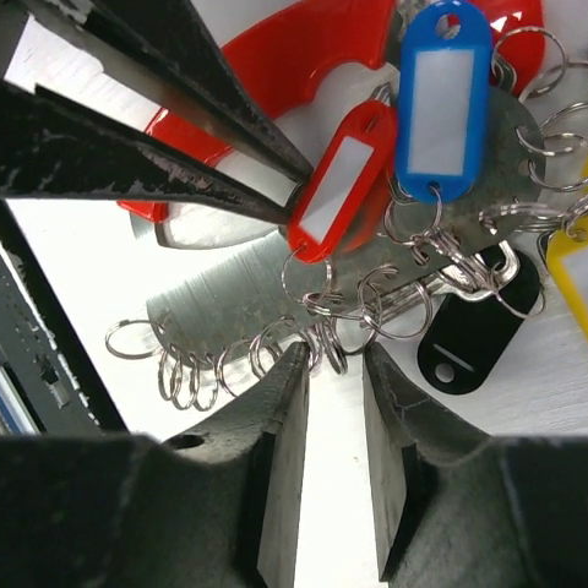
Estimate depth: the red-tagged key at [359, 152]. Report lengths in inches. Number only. 4.9
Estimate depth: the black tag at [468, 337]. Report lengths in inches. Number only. 5.4
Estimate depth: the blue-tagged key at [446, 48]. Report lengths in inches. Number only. 4.4
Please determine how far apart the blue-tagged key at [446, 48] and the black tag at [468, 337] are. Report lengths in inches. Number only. 3.0
